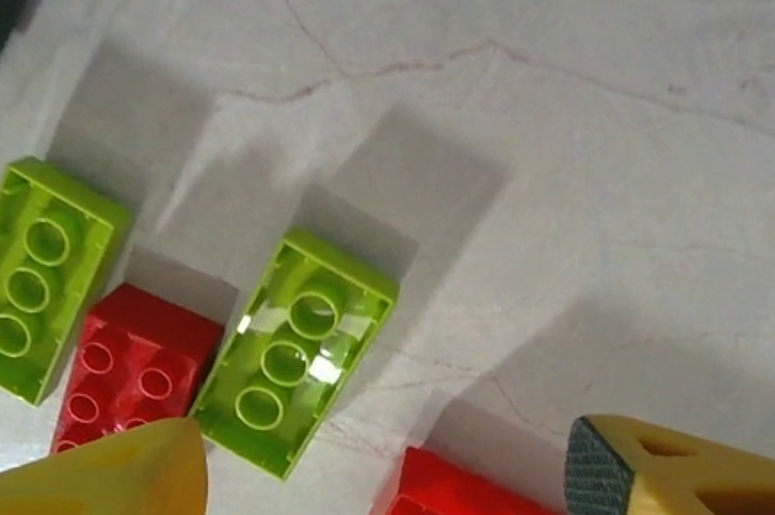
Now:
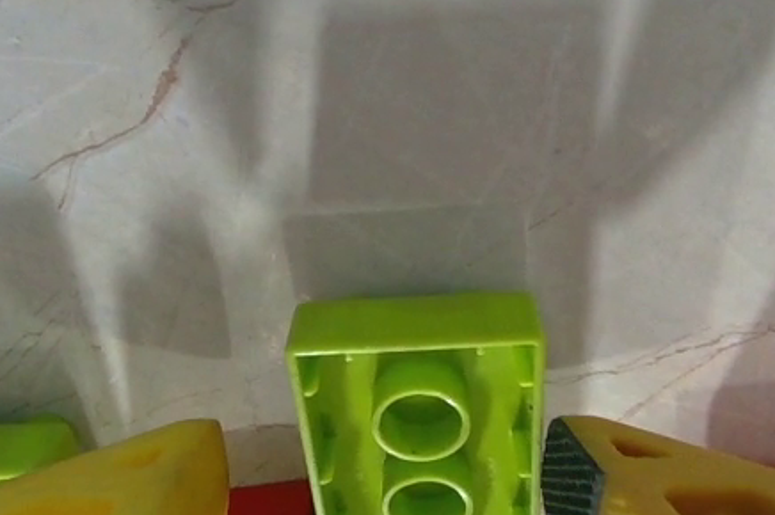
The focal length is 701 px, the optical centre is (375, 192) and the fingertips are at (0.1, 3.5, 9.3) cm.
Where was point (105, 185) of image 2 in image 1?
[241, 115]
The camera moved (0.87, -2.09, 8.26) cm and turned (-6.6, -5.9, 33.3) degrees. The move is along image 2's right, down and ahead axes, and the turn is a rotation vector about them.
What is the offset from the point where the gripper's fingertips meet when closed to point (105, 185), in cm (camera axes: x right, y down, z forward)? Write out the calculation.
Same point in image 1: (241, 115)
Lens distortion: small
Corrected for the turn = (241, 115) rotated by (6.6, 5.9, -33.3) degrees = (267, 105)
Shift in x = 267 - 105 = 162 px
Pixels from centre = 267 - 375 = -108 px
Depth = (focal length * move right - pixels from centre * move ahead) / shift = (701 * 0.87 - (-108) * 8.26) / 162 = (609.87 - (-892.08)) / 162 = 1501.95 / 162 = 9.3 cm
Right of the camera = (x - centre x) * depth / focal length = (105 - 375) * 9.3 / 701 = -3.6 cm
Down from the camera = (y - centre y) * depth / focal length = (185 - 192) * 9.3 / 701 = -0.1 cm
Offset = (right, down, depth) - fingertips = (-3.6, -0.1, 9.3) - (0.1, 3.5, 9.3) = (-3.7, -3.6, 0.0) cm
Between the fingers? no
